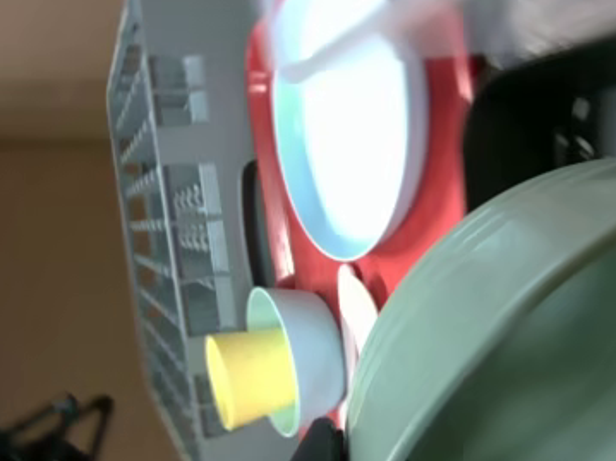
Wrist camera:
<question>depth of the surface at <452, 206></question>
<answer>27.3 cm</answer>
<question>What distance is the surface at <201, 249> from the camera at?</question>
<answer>50.8 cm</answer>
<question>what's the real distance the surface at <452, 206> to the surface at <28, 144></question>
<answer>101.8 cm</answer>
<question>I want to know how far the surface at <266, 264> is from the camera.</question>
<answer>51.9 cm</answer>
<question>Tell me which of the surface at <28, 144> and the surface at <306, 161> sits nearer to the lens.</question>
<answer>the surface at <306, 161></answer>
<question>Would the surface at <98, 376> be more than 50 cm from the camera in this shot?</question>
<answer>yep</answer>
